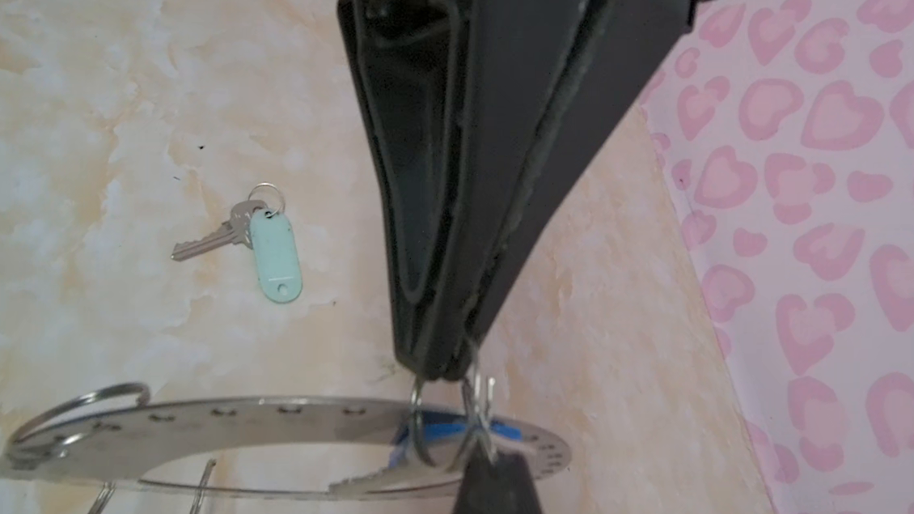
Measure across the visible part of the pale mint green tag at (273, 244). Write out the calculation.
Real span ≈ 4.8 cm
Opposite edges: (266, 210), (285, 302)
Span in pixels = sqrt((285 - 266)^2 + (302 - 210)^2) = 94 px
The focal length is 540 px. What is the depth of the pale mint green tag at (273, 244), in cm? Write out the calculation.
Distance = focal length * real span / span in pixels = 540 * 4.8 / 94 = 27.6 cm
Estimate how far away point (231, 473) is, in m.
0.230
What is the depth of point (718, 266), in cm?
62.3
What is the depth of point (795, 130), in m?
0.595
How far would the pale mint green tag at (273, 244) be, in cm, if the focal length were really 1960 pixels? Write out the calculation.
Distance = focal length * real span / span in pixels = 1960 * 4.8 / 94 = 100.1 cm
